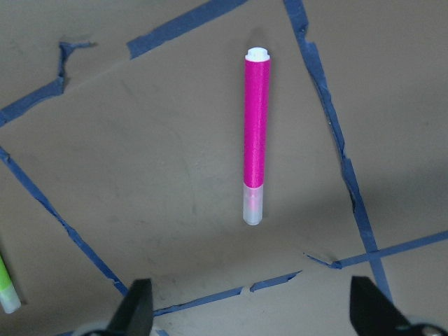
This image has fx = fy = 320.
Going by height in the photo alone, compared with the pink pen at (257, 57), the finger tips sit lower.
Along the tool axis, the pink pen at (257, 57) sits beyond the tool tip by 1.9 in.
